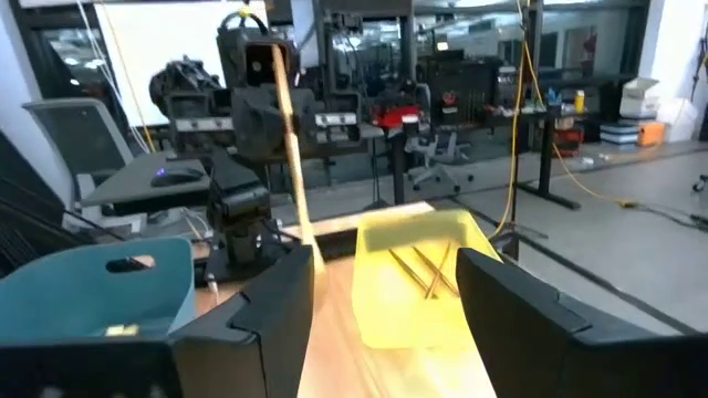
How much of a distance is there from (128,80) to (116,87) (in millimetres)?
101

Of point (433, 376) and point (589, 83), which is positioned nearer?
point (433, 376)

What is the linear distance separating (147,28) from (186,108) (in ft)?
8.57

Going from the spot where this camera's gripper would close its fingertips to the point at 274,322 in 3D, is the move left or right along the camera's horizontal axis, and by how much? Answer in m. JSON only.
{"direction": "left", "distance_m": 0.026}

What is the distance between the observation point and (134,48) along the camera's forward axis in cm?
237.1

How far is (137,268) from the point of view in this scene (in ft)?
1.51

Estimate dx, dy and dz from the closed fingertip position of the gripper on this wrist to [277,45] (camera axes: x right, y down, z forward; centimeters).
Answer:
(-9.2, -16.8, 23.9)

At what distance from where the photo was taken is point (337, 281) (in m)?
0.55

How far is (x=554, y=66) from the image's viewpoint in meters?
4.39

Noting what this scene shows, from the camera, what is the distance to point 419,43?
363.1 cm

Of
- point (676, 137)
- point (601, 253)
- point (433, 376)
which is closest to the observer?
point (433, 376)

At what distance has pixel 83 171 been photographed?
6.135 ft

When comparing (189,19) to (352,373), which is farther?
(189,19)

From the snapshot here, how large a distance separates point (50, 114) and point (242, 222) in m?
1.75

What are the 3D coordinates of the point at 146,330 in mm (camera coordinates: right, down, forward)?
(-276, 170, 459)

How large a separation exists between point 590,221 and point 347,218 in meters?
2.56

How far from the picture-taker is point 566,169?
12.317 ft

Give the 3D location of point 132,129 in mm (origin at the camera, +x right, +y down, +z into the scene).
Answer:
(-1606, -485, 2501)

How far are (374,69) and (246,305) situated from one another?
365.1cm

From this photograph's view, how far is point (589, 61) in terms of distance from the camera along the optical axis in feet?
14.71

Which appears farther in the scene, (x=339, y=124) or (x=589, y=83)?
(x=589, y=83)

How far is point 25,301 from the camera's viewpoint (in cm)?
39.6

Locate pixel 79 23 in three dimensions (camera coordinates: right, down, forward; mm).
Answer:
(-2168, -1348, 2731)

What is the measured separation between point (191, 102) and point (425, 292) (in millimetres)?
378

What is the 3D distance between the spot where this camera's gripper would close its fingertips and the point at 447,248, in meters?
0.53

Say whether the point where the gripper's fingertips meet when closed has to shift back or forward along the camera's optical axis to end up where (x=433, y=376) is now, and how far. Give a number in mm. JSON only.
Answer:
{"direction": "forward", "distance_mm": 260}

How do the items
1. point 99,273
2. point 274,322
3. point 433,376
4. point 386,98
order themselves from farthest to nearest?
point 386,98 > point 99,273 > point 433,376 > point 274,322
